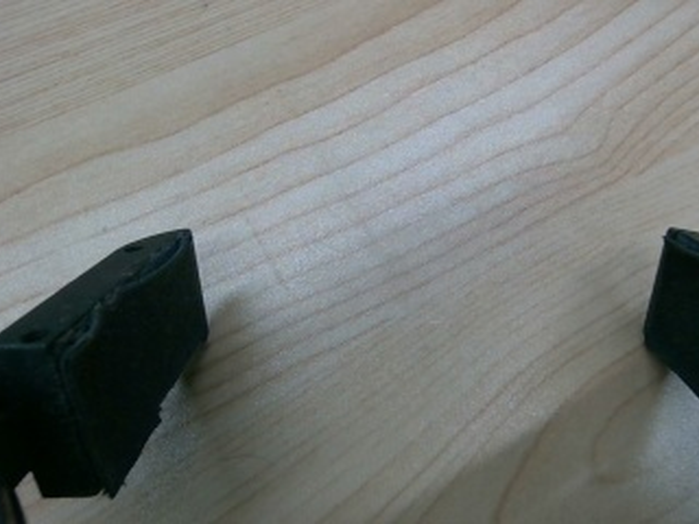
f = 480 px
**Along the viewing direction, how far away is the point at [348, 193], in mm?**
109 mm.

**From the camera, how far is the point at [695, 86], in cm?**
11.4 cm.

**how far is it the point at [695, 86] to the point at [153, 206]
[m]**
0.137 m.

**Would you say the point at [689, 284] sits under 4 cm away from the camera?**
No.

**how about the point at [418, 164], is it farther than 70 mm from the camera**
Yes.

